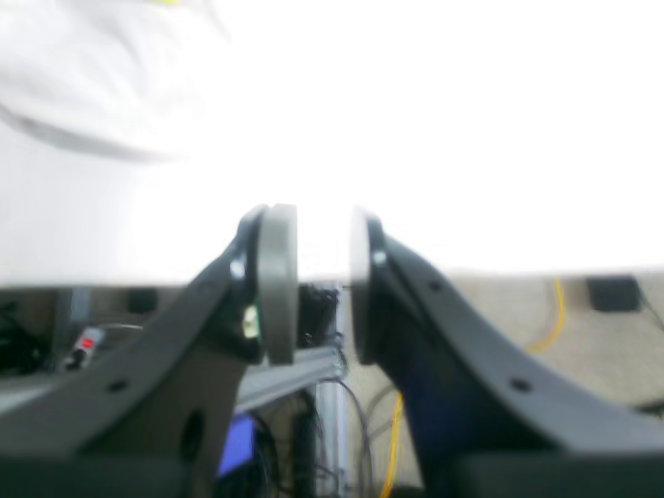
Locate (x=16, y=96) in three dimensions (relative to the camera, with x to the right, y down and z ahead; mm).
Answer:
(-207, -100, 241)

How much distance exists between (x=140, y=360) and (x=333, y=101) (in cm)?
19.9

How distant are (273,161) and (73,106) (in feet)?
0.44

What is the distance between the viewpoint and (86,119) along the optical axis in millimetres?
234

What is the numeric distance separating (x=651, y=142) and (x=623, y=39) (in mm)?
56

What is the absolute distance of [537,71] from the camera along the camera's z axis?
0.679ft

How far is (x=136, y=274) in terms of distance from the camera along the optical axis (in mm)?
225

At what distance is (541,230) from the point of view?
0.20 m

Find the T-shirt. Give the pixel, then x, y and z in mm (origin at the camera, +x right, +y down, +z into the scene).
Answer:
(78, 84), at (-161, -105, 234)

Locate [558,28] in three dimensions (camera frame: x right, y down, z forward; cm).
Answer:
(12.2, -11.9, 20.6)

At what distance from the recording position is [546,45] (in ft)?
0.68

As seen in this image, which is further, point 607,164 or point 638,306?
point 638,306

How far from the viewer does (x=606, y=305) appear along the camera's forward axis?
2.802 feet

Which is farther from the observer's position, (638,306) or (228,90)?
(638,306)

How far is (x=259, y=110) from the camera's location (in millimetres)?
231

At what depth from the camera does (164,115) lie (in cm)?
23.3

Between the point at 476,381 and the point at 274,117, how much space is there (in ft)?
0.68
